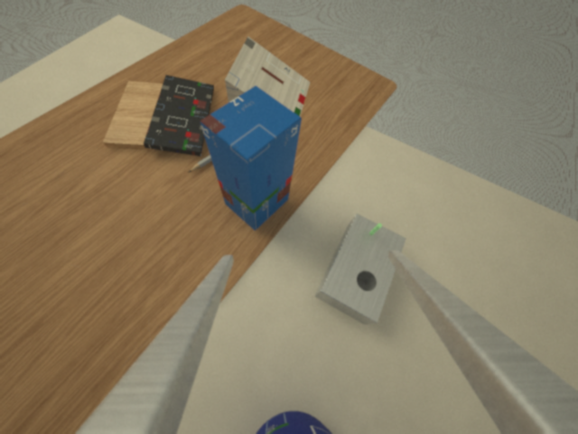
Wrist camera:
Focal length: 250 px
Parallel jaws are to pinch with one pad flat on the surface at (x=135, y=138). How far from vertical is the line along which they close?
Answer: about 0°
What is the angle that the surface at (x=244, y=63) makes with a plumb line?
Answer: about 65°
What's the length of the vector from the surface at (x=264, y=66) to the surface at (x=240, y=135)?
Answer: about 26 cm
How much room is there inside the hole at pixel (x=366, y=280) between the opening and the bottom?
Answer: about 3 cm
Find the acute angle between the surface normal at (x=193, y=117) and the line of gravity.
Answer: about 9°
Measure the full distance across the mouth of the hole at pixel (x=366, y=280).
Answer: about 2 cm
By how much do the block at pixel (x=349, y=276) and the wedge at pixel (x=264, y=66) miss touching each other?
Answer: about 17 cm
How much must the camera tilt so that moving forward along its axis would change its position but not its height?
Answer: about 64°
